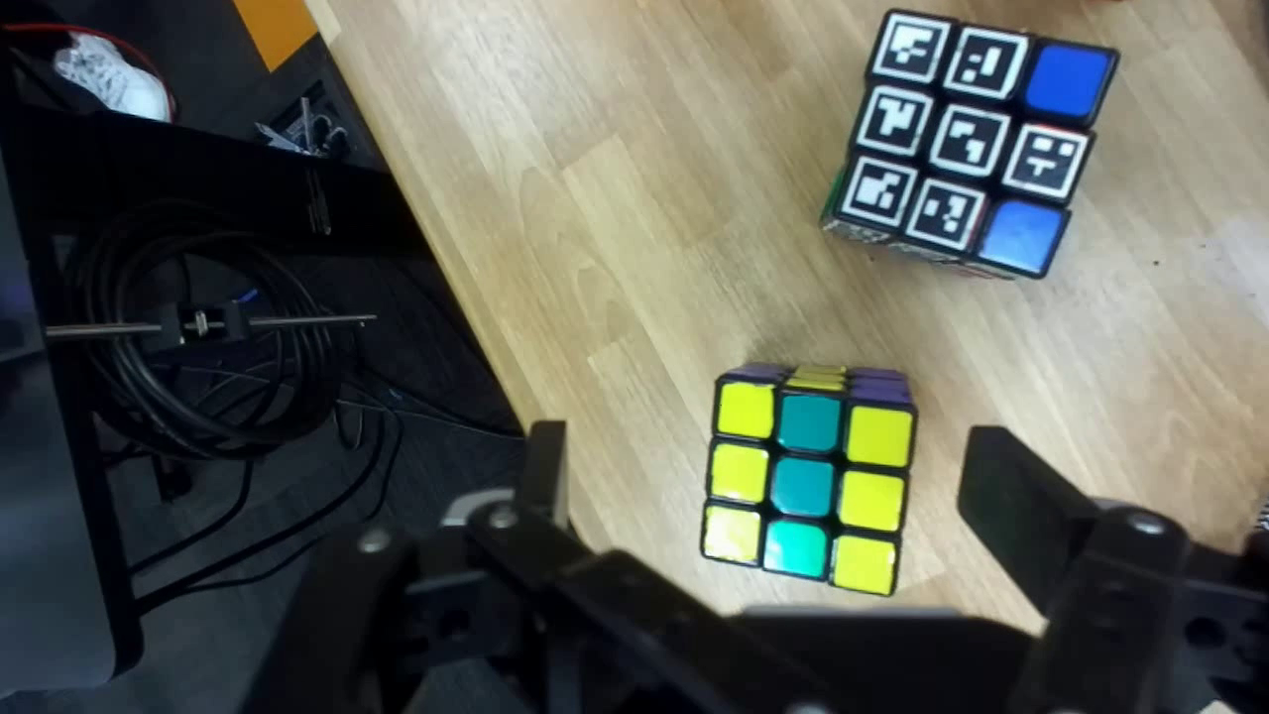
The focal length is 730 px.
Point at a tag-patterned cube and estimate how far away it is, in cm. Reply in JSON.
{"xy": [966, 139], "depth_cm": 17.2}
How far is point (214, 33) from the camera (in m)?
1.14
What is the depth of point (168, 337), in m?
0.36
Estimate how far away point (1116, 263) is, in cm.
21.6
